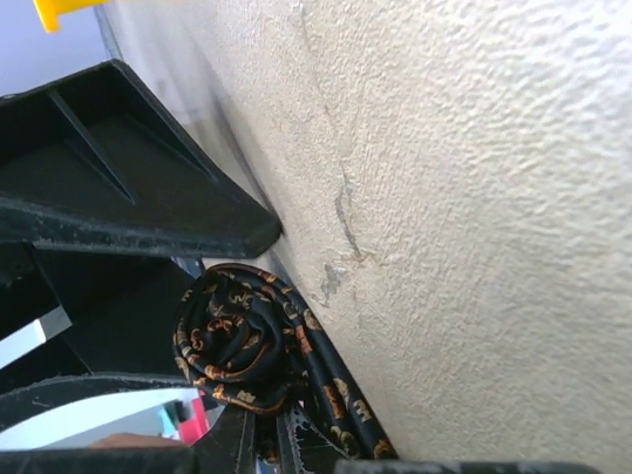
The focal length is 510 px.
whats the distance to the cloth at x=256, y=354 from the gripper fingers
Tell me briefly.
Distance is 2.2 centimetres.
